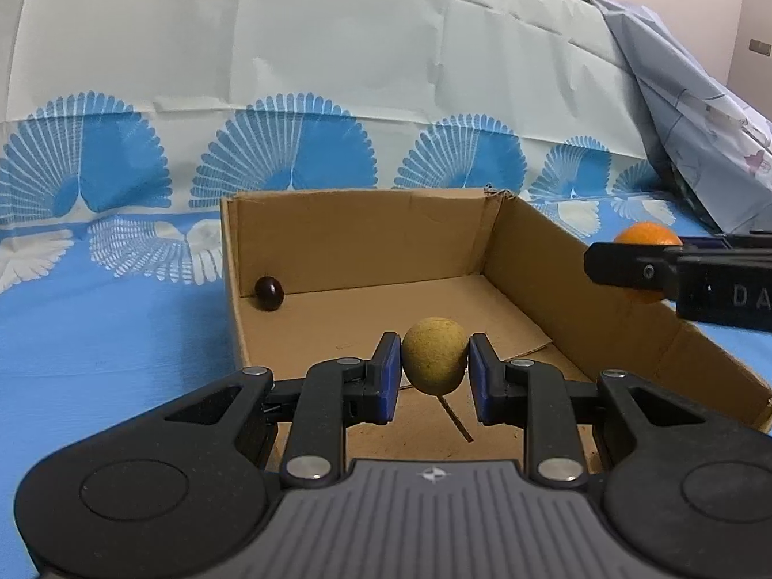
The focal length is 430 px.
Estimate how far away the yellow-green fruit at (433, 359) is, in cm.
14.7
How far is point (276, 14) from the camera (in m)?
0.482
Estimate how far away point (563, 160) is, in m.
0.850
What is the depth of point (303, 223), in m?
0.359
